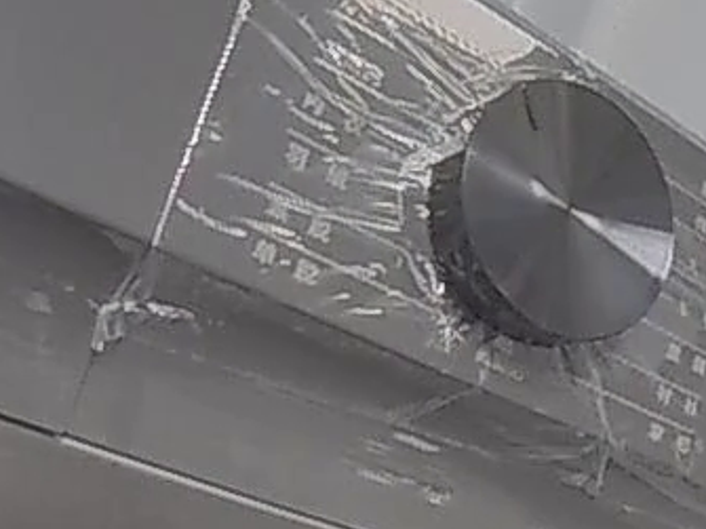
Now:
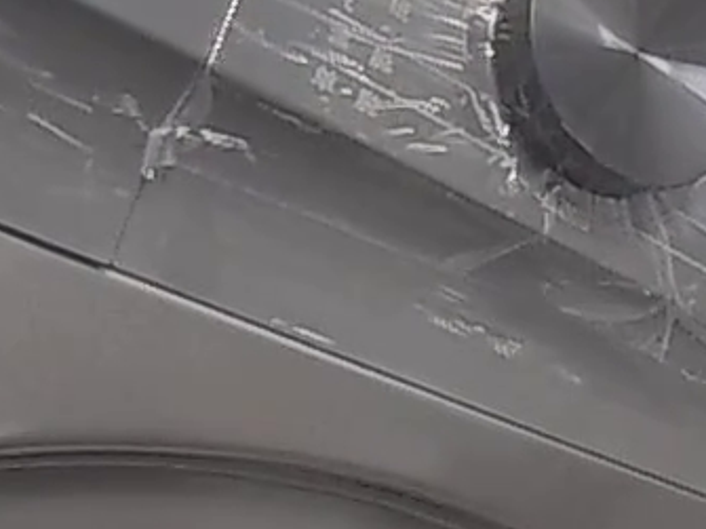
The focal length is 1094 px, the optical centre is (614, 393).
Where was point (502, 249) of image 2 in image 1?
[439, 402]
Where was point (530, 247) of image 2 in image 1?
[465, 399]
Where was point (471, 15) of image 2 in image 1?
[406, 180]
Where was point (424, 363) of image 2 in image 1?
[366, 510]
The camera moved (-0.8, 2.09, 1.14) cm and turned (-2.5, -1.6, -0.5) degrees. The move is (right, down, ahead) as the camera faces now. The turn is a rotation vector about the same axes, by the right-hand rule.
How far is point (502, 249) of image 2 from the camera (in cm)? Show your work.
Same point in image 1: (439, 402)
Lens distortion: small
With the camera's turn undone = (439, 402) rotated by (2.5, 1.6, 0.5) degrees = (470, 353)
Parallax in y = 353 - 249 = 104 px
Pixels from centre = 353 - 393 = -40 px
Depth = (focal length · move down - pixels from centre · move ahead) / parallax = (1094 · 2.09 - (-40) · 1.14) / 104 = (2286.46 - (-45.6)) / 104 = 2332.06 / 104 = 22.4 cm
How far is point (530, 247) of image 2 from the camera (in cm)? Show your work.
Same point in image 1: (465, 399)
Lens distortion: small
With the camera's turn undone = (465, 399) rotated by (2.5, 1.6, 0.5) degrees = (496, 350)
Parallax in y = 350 - 247 = 103 px
Pixels from centre = 350 - 393 = -43 px
Depth = (focal length · move down - pixels from centre · move ahead) / parallax = (1094 · 2.09 - (-43) · 1.14) / 103 = (2286.46 - (-49.02)) / 103 = 2335.48 / 103 = 22.7 cm
